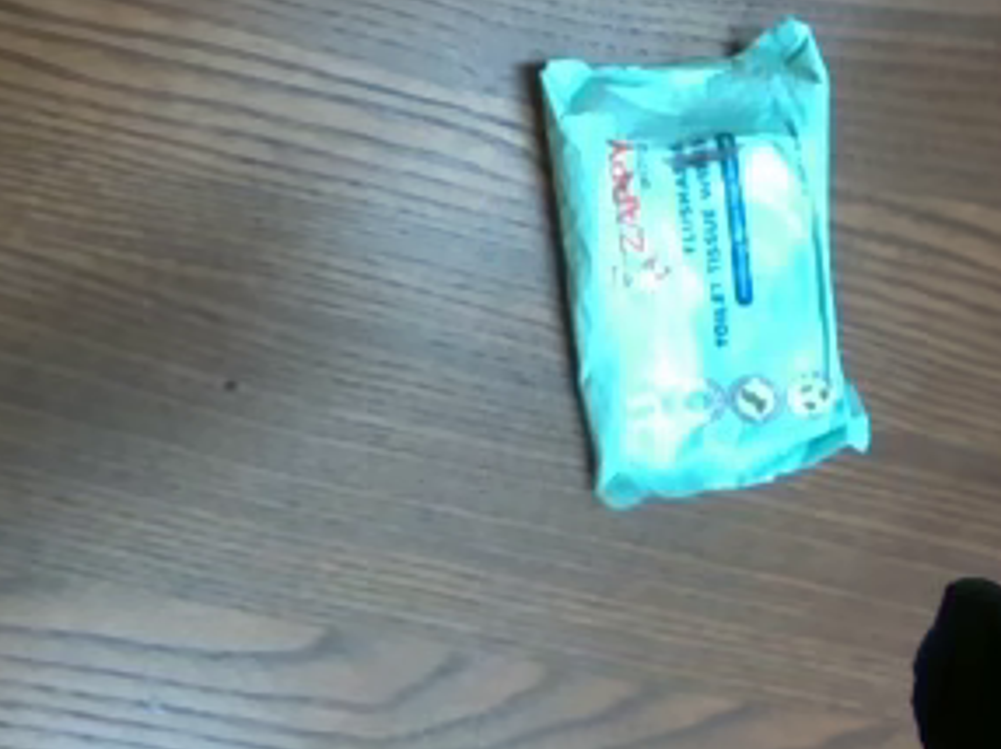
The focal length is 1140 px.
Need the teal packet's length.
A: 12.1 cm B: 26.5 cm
A

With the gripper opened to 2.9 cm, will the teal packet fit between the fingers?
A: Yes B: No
B

